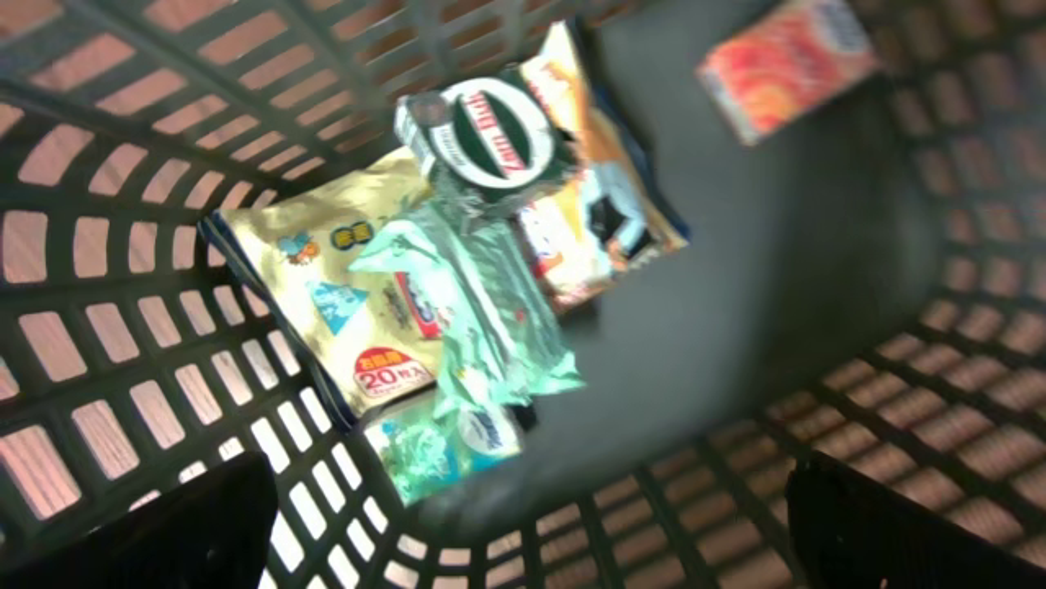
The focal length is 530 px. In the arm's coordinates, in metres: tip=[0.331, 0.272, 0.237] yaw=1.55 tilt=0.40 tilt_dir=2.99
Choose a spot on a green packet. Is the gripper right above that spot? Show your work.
Green packet: pixel (507, 362)
Where the gripper would land: (507, 351)
Offset right in the picture: about 0.000 m
Offset up in the picture: about -0.005 m
Picture right, in the arm's axes = (cos(yaw), sin(yaw)) = (cos(1.55), sin(1.55)) = (0.021, 1.000)
Picture up, in the arm's axes = (-sin(yaw), cos(yaw)) = (-1.000, 0.021)
Move = offset right * picture right + offset up * picture up = 0.000 * (0.021, 1.000) + (-0.005) * (-1.000, 0.021) = (0.005, 0.000) m
Target = tip + move = (0.331, 0.272) + (0.005, 0.000) = (0.336, 0.272) m
Length of the move = sqrt(0.005^2 + 0.000^2) = 0.005 m
Lined up (within 0.02 m)? 0.005 < 0.02, so yes
